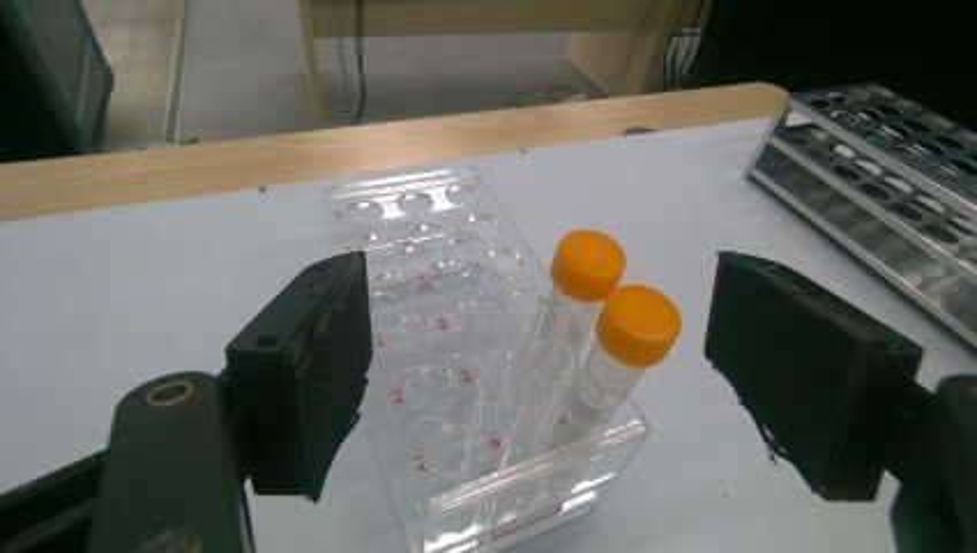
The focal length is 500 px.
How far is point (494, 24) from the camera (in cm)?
148.7
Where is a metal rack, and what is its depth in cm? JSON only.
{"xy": [867, 173], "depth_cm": 35.1}
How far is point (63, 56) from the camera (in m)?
1.253
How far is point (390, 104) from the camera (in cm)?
180.5
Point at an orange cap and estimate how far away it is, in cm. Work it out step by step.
Position in the image: (588, 259)
Edges: (571, 296), (603, 232)
Size in the image = sqrt((603 - 571)**2 + (296 - 232)**2) = 72 px
Real size ~ 2.2 cm
Depth = focal length * real size / size in the image = 500 * 2.2 / 72 = 15.3 cm
